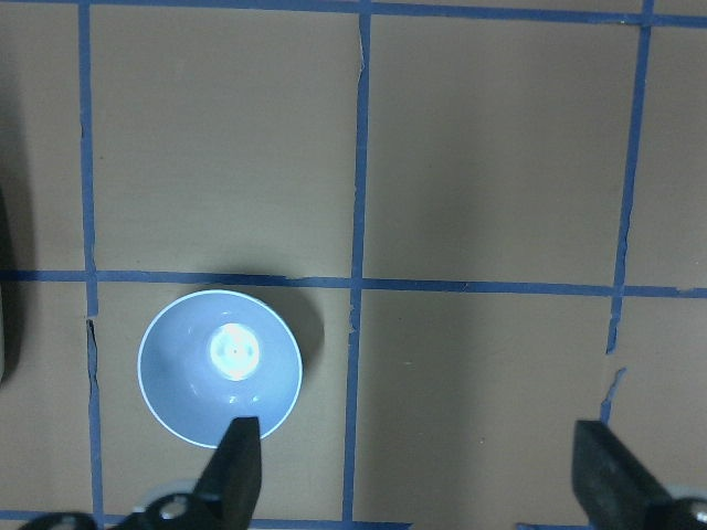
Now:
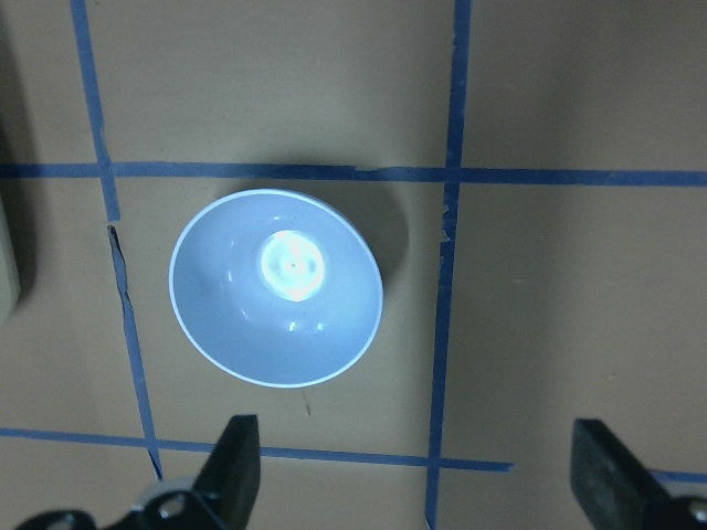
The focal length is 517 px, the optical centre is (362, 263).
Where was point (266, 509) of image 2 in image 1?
out of view
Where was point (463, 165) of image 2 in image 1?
[363, 276]
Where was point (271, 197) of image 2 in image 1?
[221, 296]
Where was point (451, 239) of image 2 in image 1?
[356, 330]
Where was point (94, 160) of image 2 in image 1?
[83, 269]
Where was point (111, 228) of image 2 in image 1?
[89, 321]
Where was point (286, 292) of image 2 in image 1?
[229, 373]
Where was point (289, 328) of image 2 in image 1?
[229, 402]
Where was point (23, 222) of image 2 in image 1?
[15, 316]
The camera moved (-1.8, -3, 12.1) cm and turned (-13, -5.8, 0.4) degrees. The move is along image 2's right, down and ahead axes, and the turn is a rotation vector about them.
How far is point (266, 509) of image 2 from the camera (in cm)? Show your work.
Match in image 1: out of view, so can't triangulate
Estimated depth ≈ 47.0 cm
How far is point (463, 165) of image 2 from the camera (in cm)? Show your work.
Match in image 1: (363, 276)
Lens distortion: small
Corrected for the turn = (363, 276) rotated by (13, 5.8, -0.4) degrees = (416, 157)
Disparity in x = 416 - 463 = -47 px
Pixels from centre = 416 - 362 = 54 px
Depth = (focal length × move right - pixels from centre × move ahead) / disparity = (517 × (-1.8) - 54 × 12.1) / (-47) = (-930.6 - 653.4) / (-47) = -1584 / (-47) = 33.7 cm
